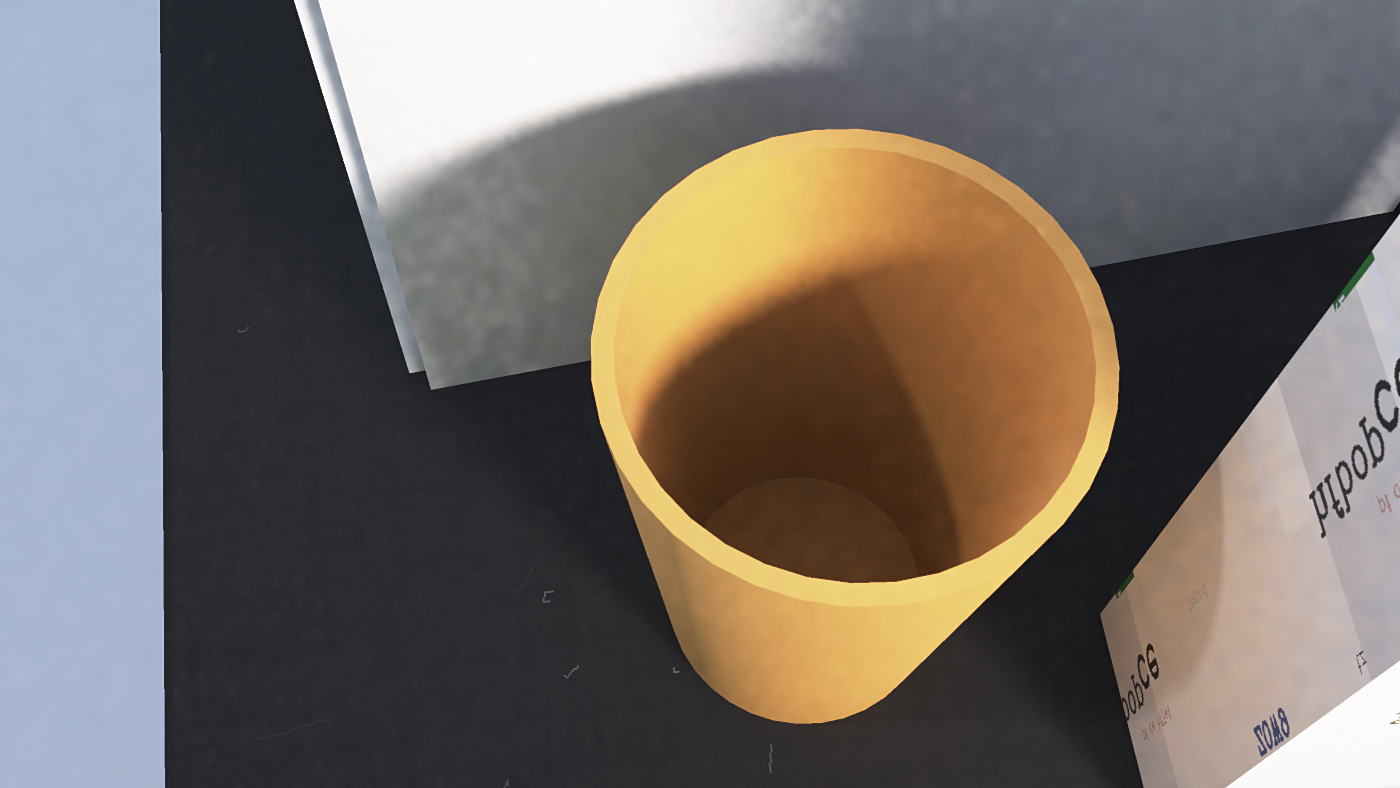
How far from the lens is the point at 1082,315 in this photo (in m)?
0.23

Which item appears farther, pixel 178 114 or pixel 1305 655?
pixel 178 114

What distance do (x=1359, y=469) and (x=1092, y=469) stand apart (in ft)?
0.10

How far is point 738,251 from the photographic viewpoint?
0.842 ft

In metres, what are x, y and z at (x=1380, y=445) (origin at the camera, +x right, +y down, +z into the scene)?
(0.077, 0.006, 0.200)

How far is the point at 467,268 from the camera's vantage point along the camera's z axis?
297 mm

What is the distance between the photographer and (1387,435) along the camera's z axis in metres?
0.20

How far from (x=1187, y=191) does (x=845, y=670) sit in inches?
4.92

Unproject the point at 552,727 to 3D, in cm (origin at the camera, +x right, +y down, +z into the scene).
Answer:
(-2.6, 5.8, 30.9)

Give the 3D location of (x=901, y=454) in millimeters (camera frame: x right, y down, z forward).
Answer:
(35, 10, 304)

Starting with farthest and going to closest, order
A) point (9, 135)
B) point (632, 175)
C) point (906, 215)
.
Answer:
1. point (9, 135)
2. point (632, 175)
3. point (906, 215)

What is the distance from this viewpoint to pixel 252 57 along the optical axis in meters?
0.37

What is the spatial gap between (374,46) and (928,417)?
109 mm

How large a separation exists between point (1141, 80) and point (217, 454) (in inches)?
7.00

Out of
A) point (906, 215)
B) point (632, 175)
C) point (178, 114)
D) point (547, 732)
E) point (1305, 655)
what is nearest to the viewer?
point (1305, 655)

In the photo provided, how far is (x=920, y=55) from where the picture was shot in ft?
0.88

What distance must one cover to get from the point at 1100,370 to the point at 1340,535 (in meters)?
0.04

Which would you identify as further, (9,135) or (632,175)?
(9,135)

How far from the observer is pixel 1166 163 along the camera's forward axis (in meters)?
0.32

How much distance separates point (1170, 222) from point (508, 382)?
130mm

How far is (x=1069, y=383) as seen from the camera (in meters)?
0.24

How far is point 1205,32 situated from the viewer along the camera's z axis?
0.28 metres
